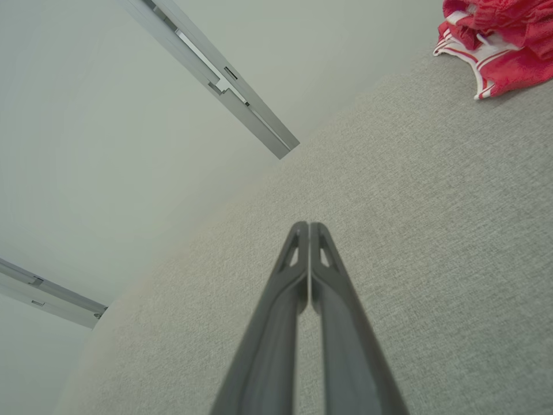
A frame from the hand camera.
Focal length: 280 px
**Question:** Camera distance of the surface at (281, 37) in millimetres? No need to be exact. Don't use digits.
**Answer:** six hundred fourteen millimetres

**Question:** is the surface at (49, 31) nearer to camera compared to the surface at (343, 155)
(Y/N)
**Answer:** N

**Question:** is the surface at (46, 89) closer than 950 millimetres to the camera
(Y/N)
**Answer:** Y

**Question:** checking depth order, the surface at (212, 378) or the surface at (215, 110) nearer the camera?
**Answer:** the surface at (212, 378)

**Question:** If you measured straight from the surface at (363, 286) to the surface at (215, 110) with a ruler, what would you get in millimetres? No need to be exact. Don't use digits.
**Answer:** six hundred thirty millimetres

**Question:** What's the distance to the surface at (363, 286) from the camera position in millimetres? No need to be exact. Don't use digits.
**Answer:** two hundred millimetres

